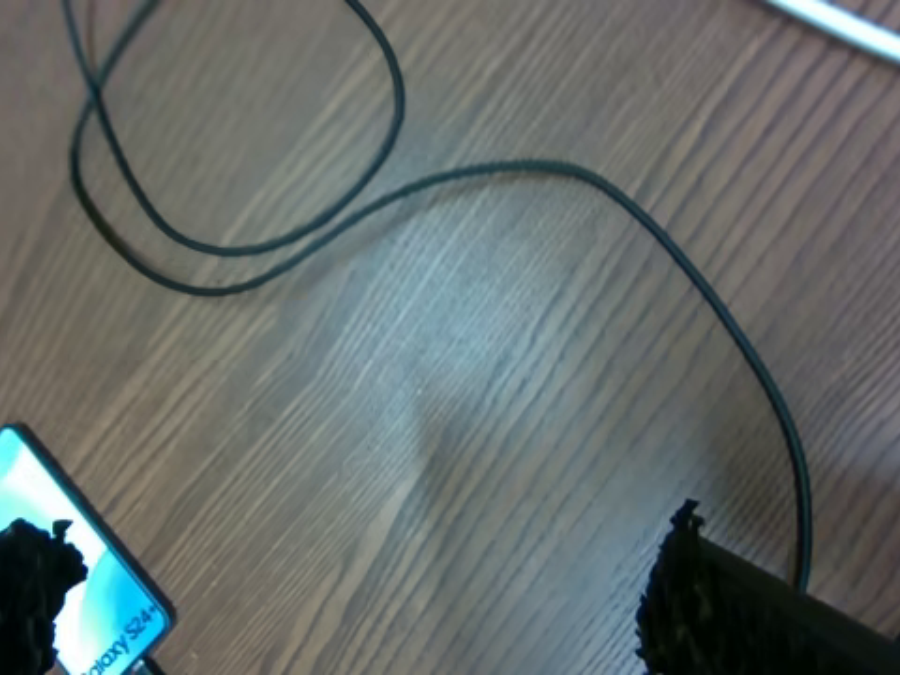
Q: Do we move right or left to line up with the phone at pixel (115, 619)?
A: left
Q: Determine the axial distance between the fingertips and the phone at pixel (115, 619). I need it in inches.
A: 6.9
